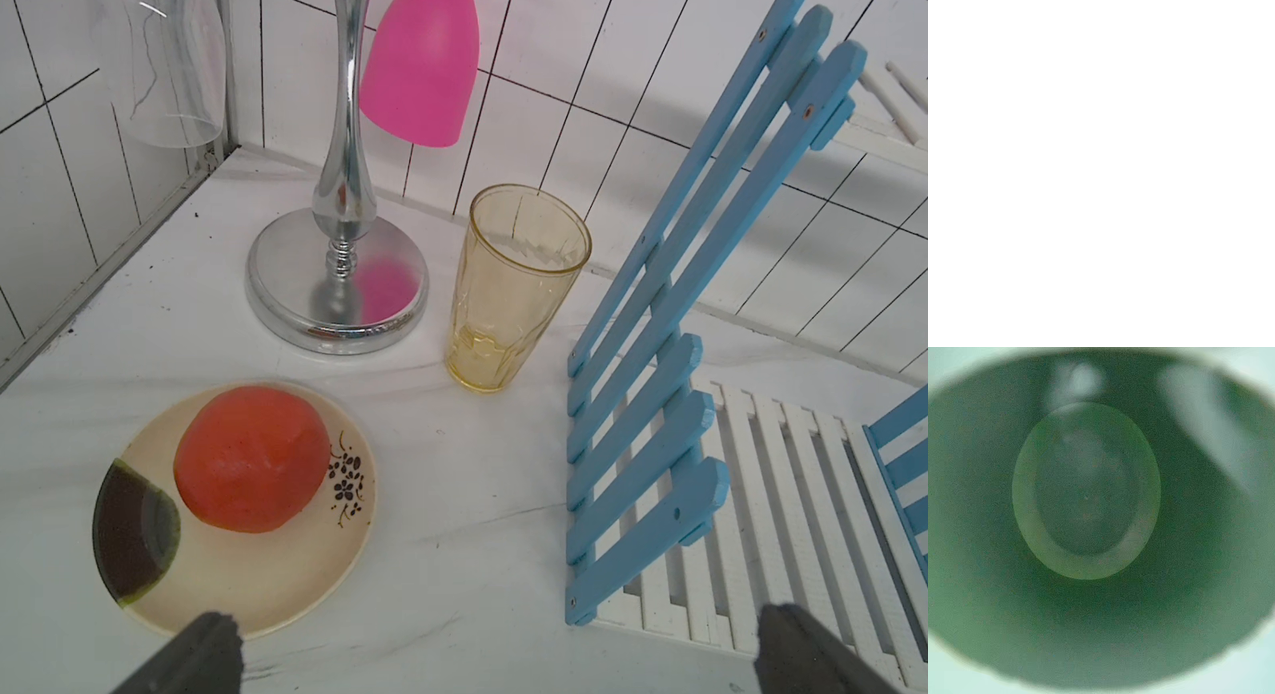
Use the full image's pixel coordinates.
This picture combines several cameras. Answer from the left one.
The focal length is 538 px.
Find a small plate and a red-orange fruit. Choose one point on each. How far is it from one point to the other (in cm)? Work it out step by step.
Small plate: pixel (266, 581), depth ≈ 30.2 cm
Red-orange fruit: pixel (250, 457), depth ≈ 28.1 cm
Offset in the image plane ≈ 7.1 cm
Depth offset = 30.2 - 28.1 = 2.1 cm
Distance = sqrt(offset in the image plane^2 + depth offset^2) = sqrt(7.1^2 + 2.1^2) = 7.4 cm
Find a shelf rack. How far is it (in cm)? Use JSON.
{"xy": [741, 133], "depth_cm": 27.5}
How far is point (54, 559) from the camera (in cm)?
28.7
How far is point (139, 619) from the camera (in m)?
0.268
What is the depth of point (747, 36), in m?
0.442
